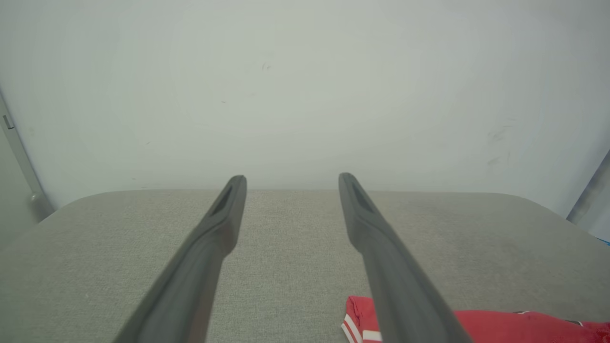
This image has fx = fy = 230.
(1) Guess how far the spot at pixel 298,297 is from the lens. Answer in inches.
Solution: 11.2 inches
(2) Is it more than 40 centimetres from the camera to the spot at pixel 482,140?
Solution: yes
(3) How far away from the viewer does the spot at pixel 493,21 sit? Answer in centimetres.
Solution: 59.2 centimetres
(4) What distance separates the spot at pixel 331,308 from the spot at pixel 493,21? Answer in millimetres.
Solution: 788 millimetres
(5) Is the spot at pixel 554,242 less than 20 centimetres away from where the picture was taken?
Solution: no
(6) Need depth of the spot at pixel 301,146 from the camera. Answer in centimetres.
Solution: 68.2 centimetres
